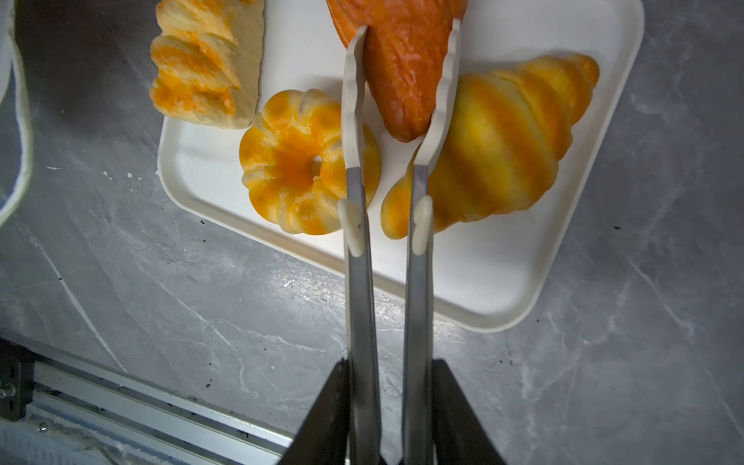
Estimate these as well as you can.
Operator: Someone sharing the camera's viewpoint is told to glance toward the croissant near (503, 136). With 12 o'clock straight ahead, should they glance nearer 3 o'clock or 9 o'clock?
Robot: 3 o'clock
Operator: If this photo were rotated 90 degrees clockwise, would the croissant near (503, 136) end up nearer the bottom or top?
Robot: bottom
